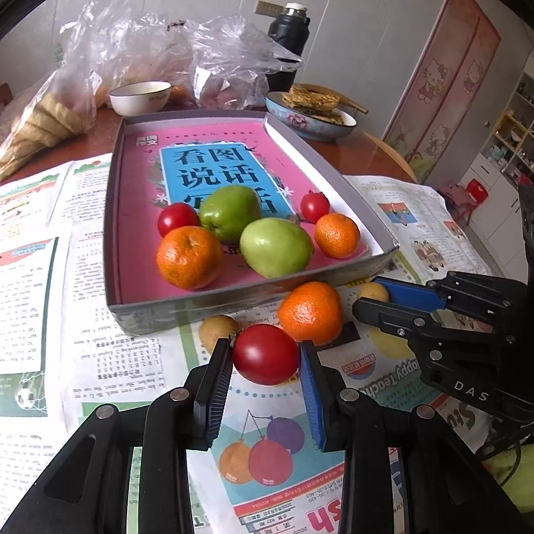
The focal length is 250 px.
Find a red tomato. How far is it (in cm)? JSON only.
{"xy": [267, 356], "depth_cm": 10.7}
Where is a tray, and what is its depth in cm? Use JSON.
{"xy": [164, 160], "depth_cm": 25.2}
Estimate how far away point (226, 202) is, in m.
0.173
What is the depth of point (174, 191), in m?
0.222
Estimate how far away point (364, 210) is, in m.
0.230
